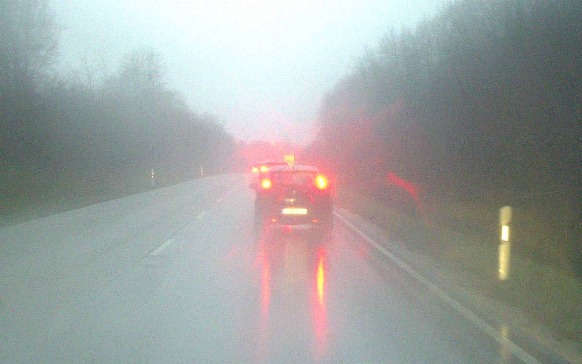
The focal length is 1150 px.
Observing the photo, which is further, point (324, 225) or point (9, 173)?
point (9, 173)

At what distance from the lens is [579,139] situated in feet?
81.6

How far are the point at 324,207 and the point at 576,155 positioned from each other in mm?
5606

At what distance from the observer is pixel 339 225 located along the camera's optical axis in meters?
23.5

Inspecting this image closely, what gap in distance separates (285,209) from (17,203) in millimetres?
17443

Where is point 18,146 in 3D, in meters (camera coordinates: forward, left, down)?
(46.57, 11.03, -1.40)

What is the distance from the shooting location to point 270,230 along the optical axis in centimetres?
2352

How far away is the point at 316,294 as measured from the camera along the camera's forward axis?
23623 millimetres

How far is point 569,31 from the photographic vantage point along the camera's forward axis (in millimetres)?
28632

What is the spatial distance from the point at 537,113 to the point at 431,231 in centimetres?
802

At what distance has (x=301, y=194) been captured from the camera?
2354 centimetres

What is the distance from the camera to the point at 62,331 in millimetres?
10120

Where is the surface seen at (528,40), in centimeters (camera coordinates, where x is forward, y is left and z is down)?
(3043, -626, -369)

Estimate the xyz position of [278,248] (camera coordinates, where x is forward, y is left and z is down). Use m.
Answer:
(23.49, 0.25, 1.33)

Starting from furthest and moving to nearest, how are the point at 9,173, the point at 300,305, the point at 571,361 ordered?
the point at 9,173 > the point at 300,305 > the point at 571,361

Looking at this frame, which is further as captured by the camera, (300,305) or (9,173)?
(9,173)

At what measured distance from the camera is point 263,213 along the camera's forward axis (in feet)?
77.2

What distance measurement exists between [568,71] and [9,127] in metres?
23.6

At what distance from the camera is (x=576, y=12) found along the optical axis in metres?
28.7

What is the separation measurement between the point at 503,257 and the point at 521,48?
55.1ft

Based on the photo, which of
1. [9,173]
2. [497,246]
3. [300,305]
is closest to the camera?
[497,246]

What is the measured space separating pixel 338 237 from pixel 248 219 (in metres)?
1.88

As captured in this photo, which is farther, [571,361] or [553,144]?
[553,144]
